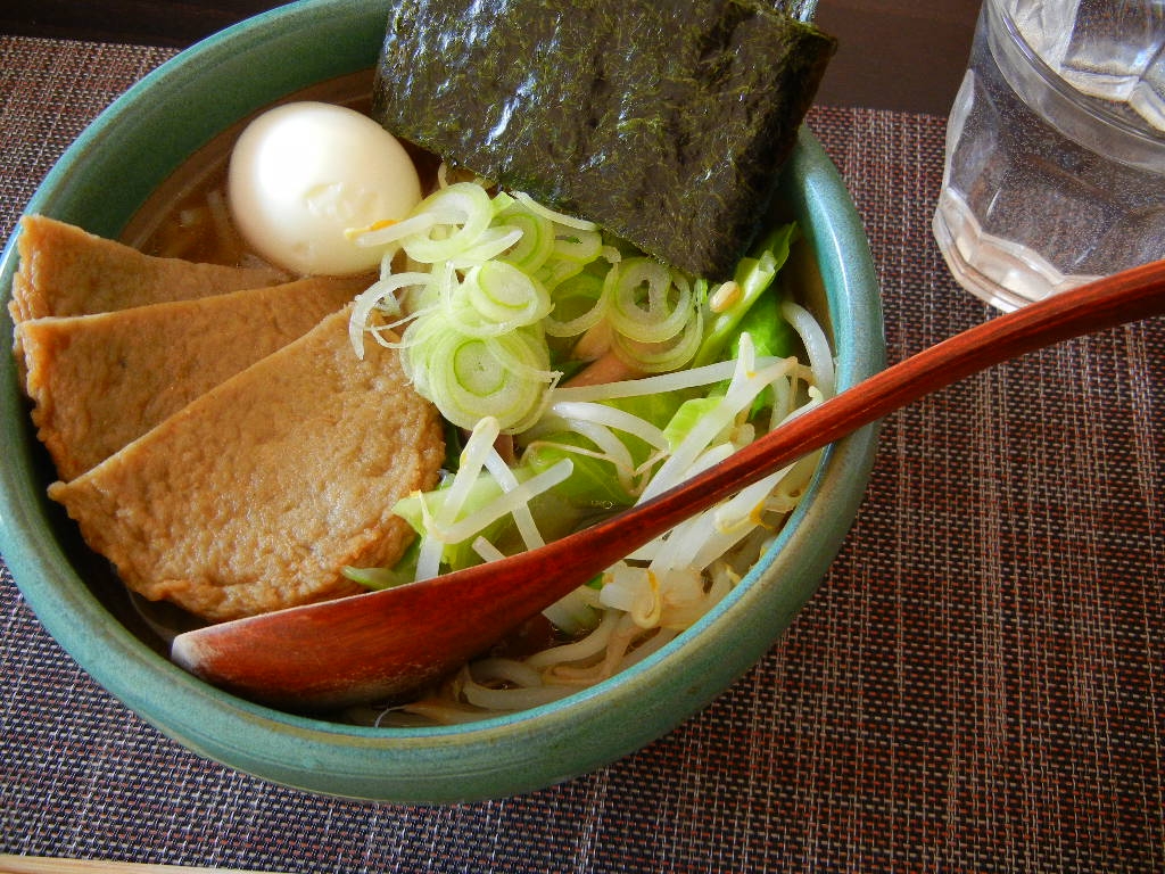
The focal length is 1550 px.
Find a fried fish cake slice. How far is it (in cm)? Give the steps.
Position in the image: (265, 483)
Edge pixels: (101, 552), (430, 405)
Size in pixels = √((430 - 101)² + (552 - 405)²) = 360 px
Physical size ≈ 8.3 cm
Distance = focal length × physical size / size in pixels = 1550 × 8.3 / 360 = 35.7 cm
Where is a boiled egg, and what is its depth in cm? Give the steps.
Position in the image: (319, 186)
Edge pixels: (228, 192), (419, 179)
Size in pixels = √((419 - 228)² + (192 - 179)²) = 191 px
Physical size ≈ 4.8 cm
Distance = focal length × physical size / size in pixels = 1550 × 4.8 / 191 = 39.0 cm
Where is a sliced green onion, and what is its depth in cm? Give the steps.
Position in the image: (504, 294)
Edge pixels: (464, 280), (550, 310)
Size in pixels = √((550 - 464)² + (310 - 280)²) = 91 px
Physical size ≈ 2.2 cm
Distance = focal length × physical size / size in pixels = 1550 × 2.2 / 91 = 37.5 cm
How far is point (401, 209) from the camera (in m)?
0.394
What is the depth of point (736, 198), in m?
0.367
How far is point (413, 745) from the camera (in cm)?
31.3
